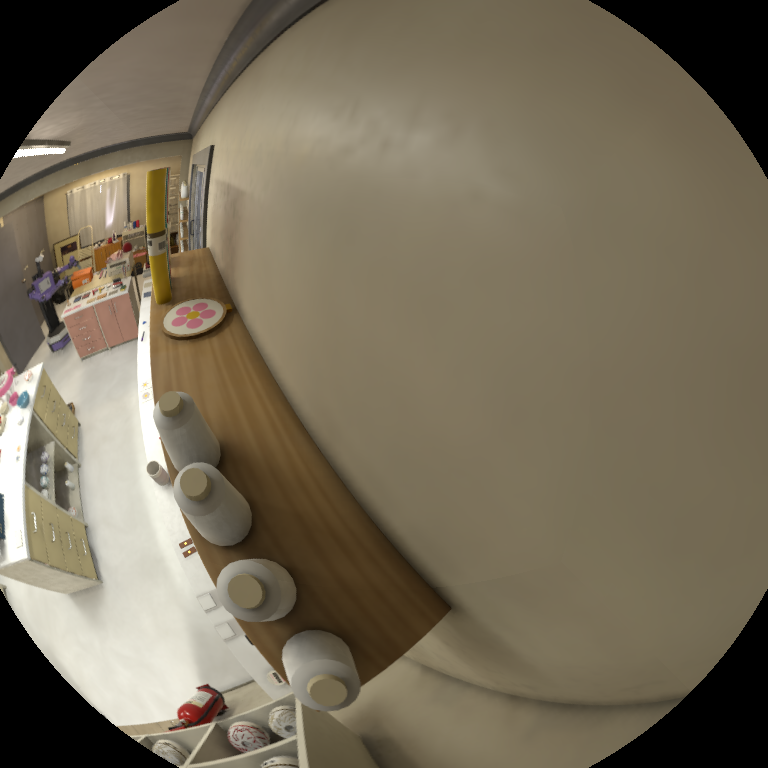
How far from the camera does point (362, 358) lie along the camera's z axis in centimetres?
20.1

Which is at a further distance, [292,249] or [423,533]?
[292,249]

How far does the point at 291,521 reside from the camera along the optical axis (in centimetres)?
25.4

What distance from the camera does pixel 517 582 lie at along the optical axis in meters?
0.14

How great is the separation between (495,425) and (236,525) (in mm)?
233

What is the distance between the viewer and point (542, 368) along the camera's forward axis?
0.338 feet

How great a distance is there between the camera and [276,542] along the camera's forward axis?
231 mm

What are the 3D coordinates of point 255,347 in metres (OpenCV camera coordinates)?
(-0.227, -0.065, 0.423)

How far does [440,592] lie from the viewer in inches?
9.09

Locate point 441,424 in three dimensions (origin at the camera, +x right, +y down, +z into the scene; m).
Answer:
(0.036, 0.025, 0.161)

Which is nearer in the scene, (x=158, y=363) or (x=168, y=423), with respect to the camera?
(x=168, y=423)

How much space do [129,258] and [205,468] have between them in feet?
13.19

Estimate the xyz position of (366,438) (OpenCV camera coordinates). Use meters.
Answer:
(-0.016, 0.049, 0.234)

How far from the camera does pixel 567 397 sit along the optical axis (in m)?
0.10

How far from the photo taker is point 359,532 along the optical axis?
269mm

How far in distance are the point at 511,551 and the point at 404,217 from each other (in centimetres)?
22.7

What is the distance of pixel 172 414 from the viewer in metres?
0.18

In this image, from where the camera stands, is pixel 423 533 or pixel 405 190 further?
pixel 423 533

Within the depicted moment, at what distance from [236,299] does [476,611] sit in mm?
653

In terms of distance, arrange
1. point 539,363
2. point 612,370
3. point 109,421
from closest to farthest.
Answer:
point 612,370, point 539,363, point 109,421

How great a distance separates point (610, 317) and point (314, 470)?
32.2 cm

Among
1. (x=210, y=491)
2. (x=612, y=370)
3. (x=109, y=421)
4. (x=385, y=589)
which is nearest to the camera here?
(x=612, y=370)

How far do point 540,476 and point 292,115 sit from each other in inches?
15.57
